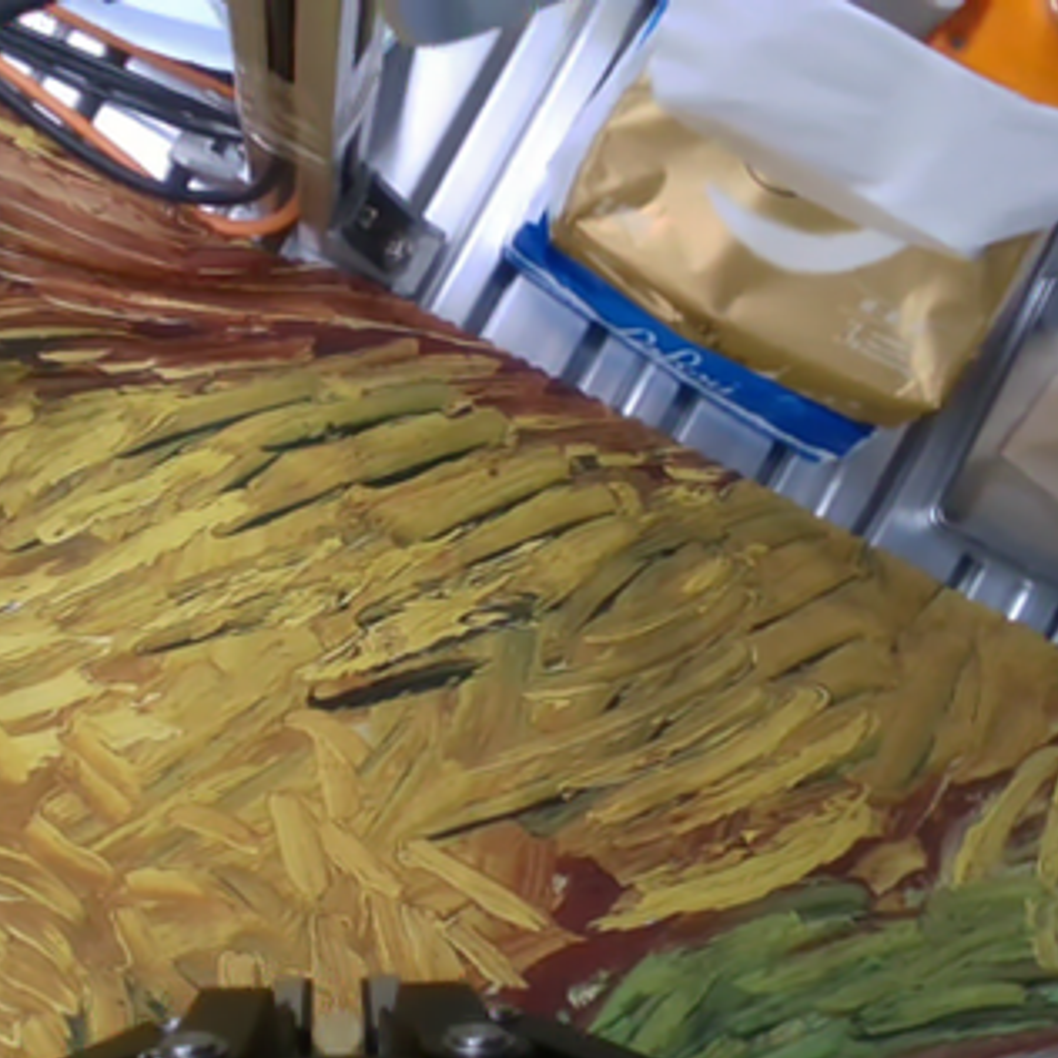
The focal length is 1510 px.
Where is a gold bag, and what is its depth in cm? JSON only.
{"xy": [845, 313], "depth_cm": 47.0}
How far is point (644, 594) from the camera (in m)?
0.545
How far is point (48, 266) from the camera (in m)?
0.535
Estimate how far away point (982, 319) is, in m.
0.468
